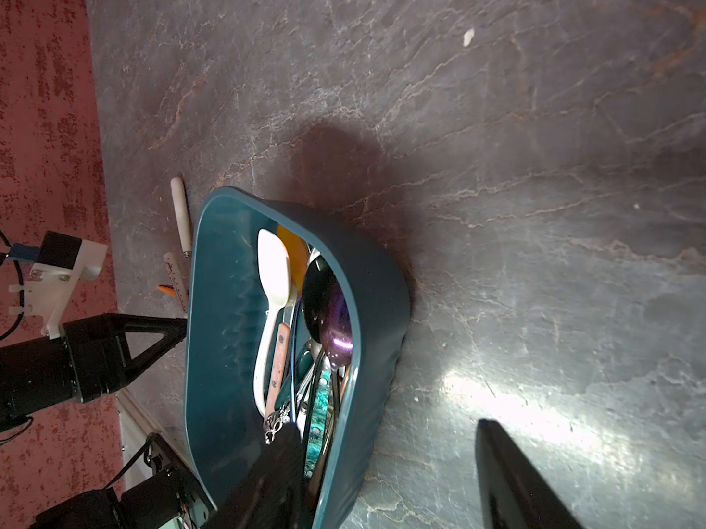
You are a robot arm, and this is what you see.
Measured from the camera, the closer of the point at 507,387 and the point at 466,508 is the point at 507,387.
Between the point at 466,508 and the point at 401,160, the distance is 0.206 meters.
The camera's distance to the point at 112,72 comes out to 0.519 meters.
The distance between the lens and the point at 401,160 is 0.198 meters.
